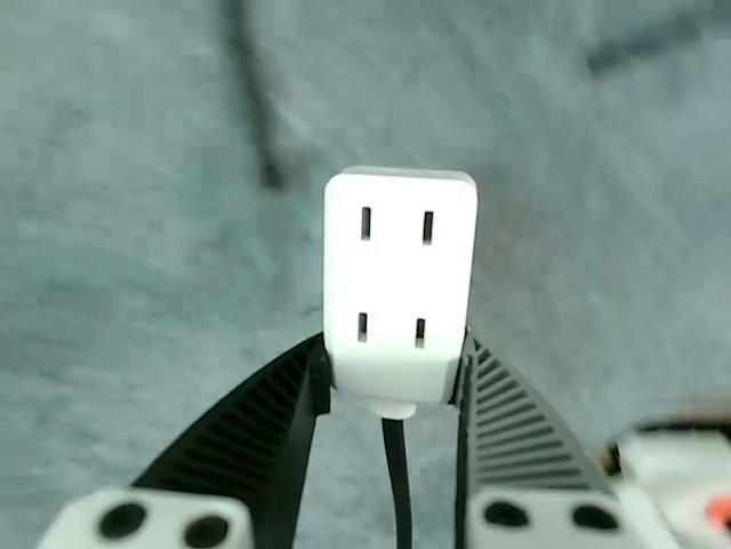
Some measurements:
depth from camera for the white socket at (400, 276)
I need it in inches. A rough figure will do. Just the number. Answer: 5
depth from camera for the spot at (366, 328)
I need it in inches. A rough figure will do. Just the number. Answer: 5
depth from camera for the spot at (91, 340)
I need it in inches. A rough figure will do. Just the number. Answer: 7
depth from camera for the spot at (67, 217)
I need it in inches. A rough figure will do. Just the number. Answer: 6
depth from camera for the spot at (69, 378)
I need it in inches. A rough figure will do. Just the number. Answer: 7
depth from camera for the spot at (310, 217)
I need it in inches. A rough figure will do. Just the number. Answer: 6
